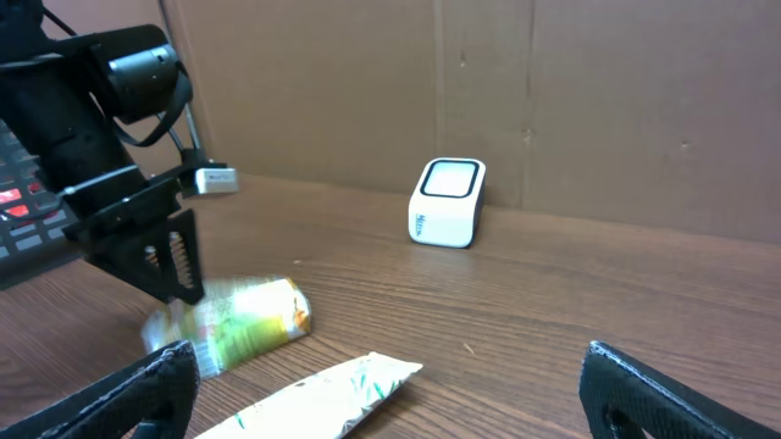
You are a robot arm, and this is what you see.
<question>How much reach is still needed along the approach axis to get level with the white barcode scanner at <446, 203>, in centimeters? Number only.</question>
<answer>41.2</answer>
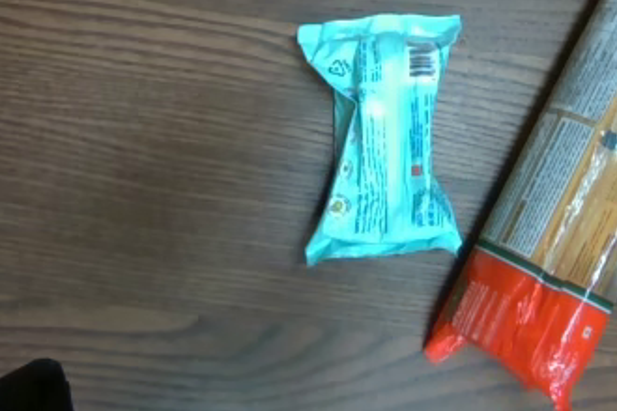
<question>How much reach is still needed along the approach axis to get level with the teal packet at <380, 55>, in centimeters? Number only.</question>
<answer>22.8</answer>
